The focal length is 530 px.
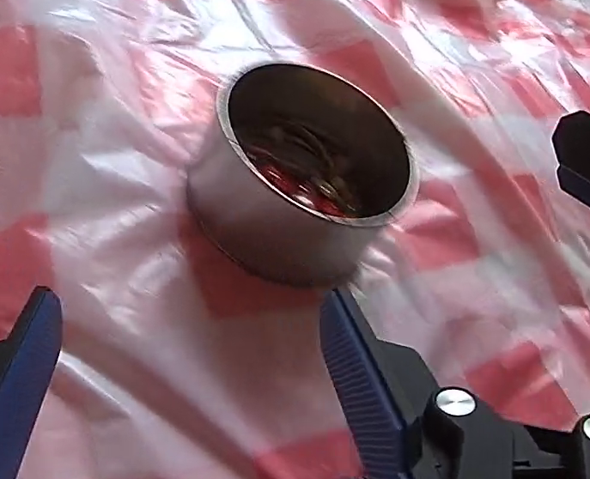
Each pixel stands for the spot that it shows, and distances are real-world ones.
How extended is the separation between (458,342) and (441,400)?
18.1 cm

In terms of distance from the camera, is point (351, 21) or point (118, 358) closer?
point (118, 358)

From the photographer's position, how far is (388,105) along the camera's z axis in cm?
33.4

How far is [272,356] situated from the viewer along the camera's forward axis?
21.3 cm

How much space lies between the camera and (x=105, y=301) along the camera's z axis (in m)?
0.193

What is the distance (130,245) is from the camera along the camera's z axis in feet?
0.685

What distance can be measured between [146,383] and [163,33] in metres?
0.208

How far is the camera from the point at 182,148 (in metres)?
0.251

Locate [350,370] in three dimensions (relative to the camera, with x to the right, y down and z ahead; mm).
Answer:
(12, 27, 108)

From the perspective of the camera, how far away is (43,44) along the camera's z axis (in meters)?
0.227

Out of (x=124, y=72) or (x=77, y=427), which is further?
(x=124, y=72)

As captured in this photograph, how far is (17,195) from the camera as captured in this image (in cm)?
19.7

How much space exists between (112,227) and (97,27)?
122mm

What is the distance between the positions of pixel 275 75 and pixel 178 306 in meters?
0.123

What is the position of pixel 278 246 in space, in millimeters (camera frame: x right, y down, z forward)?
(-7, 3, 220)

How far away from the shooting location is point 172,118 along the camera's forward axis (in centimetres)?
25.8

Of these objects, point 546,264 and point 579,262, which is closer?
point 546,264
